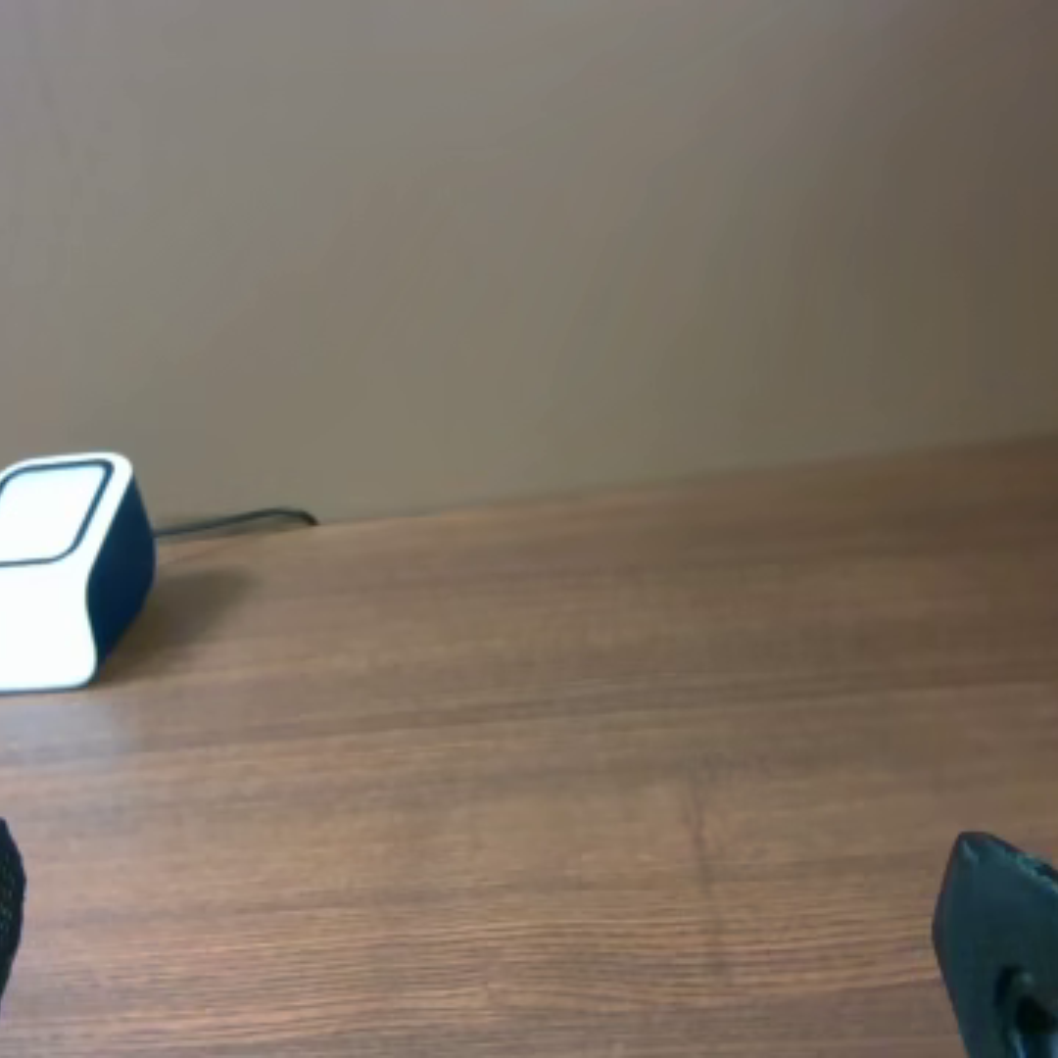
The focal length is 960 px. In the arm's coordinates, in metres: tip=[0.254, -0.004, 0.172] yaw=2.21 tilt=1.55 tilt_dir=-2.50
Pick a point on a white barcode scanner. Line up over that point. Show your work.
White barcode scanner: pixel (48, 571)
Where the gripper would land: below the image
Gap right in the image ≈ -0.237 m
Gap up in the image ≈ 0.353 m
Image right, in the arm's axes = (cos(yaw), sin(yaw)) = (cos(2.21), sin(2.21)) = (-0.597, 0.803)
Image up, in the arm's axes = (-sin(yaw), cos(yaw)) = (-0.803, -0.597)
Move = gap right × image right + gap up × image up = -0.237 × (-0.597, 0.803) + 0.353 × (-0.803, -0.597) = (-0.142, -0.401) m
Target = tip + move = (0.254, -0.004) + (-0.142, -0.401) = (0.112, -0.405) m
Distance to move = √((-0.142)² + (-0.401)²) = 0.425 m
Lined up to begin with (within 0.02 m)? 0.425 ≥ 0.02, so no
